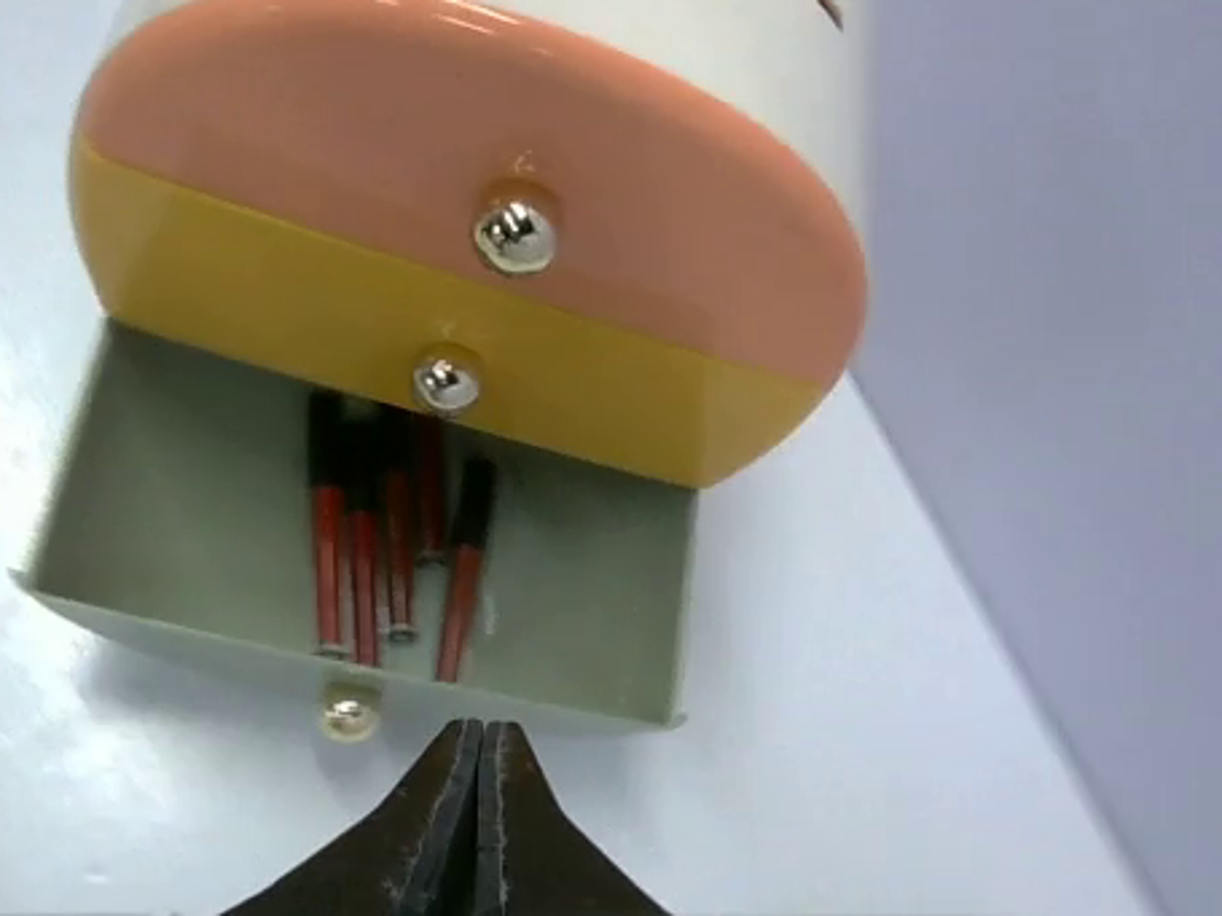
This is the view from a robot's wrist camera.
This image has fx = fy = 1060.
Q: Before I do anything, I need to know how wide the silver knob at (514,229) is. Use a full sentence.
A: For the silver knob at (514,229), the width is 2.0 cm.
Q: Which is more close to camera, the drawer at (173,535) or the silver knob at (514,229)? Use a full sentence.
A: Between the drawer at (173,535) and the silver knob at (514,229), the one more in the foreground is the silver knob.
